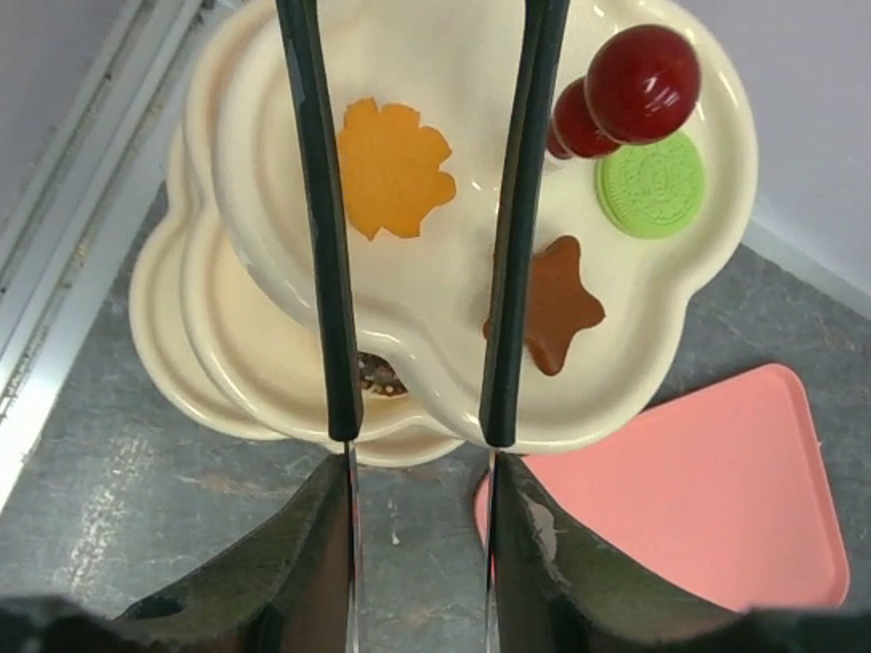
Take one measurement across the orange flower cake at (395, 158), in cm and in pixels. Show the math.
True size ≈ 4.1 cm
Edges: (389, 105), (405, 236)
Apparent size = √((405 − 389)² + (236 − 105)²) = 132 px
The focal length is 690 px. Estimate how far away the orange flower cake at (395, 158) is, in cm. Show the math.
Depth = focal length × true size ÷ apparent size = 690 × 4.1 ÷ 132 = 21.4 cm
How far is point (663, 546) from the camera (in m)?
0.538
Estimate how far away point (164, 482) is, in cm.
43.1
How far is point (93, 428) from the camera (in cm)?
42.0
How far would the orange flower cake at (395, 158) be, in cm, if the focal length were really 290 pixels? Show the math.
Depth = focal length × true size ÷ apparent size = 290 × 4.1 ÷ 132 = 9.0 cm
